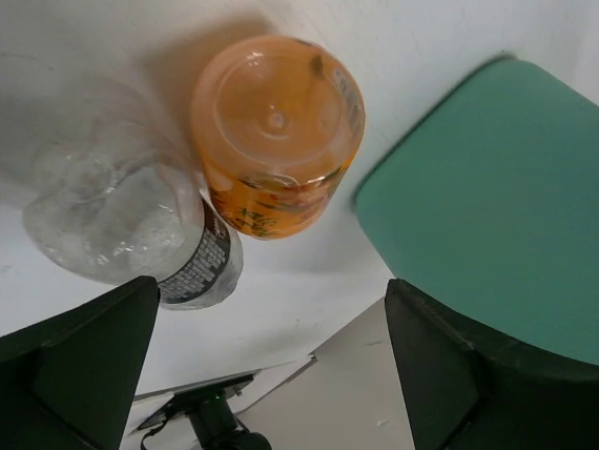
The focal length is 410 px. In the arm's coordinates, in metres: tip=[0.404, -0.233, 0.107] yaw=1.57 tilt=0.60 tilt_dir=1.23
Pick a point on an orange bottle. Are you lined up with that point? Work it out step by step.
Orange bottle: at (279, 108)
Going straight down, the gripper lands at: (200, 182)
Gap right in the image ≈ 0.033 m
Gap up in the image ≈ 0.032 m
Image right, in the arm's axes = (cos(yaw), sin(yaw)) = (cos(1.57), sin(1.57)) = (0.001, 1.000)
Image up, in the arm's axes = (-sin(yaw), cos(yaw)) = (-1.000, 0.001)
Move = gap right × image right + gap up × image up = 0.033 × (0.001, 1.000) + 0.032 × (-1.000, 0.001) = (-0.032, 0.033) m
Goal = tip + move = (0.404, -0.233) + (-0.032, 0.033) = (0.372, -0.200) m
Distance to move = √((-0.032)² + 0.033²) = 0.046 m
Lined up (within 0.02 m)? 0.046 ≥ 0.02, so no
